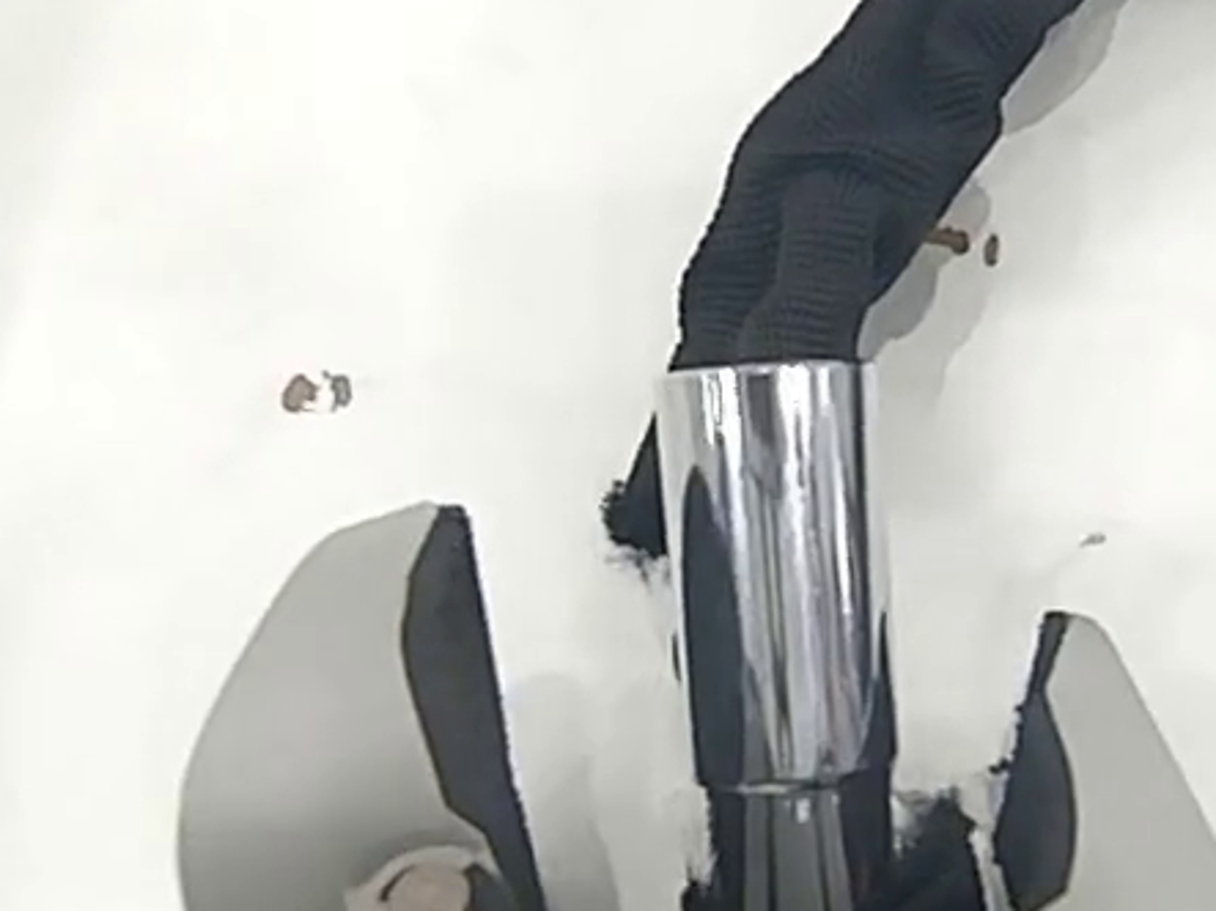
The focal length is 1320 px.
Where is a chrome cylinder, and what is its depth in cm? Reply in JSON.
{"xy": [764, 445], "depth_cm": 10.6}
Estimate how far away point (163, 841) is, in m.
0.148
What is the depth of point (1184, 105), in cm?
16.2
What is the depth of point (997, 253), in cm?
15.9
